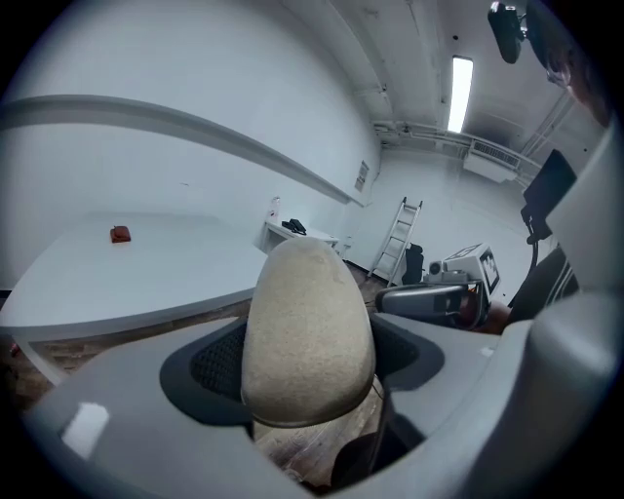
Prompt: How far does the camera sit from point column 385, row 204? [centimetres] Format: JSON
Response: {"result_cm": 313.5}

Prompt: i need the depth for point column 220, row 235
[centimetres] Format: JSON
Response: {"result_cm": 79.0}

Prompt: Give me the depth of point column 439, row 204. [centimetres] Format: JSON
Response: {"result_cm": 247.4}

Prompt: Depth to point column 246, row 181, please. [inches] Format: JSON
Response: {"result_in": 49.8}

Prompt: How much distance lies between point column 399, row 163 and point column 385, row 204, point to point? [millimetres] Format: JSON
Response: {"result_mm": 1060}

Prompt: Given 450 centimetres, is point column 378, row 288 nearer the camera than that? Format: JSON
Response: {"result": true}

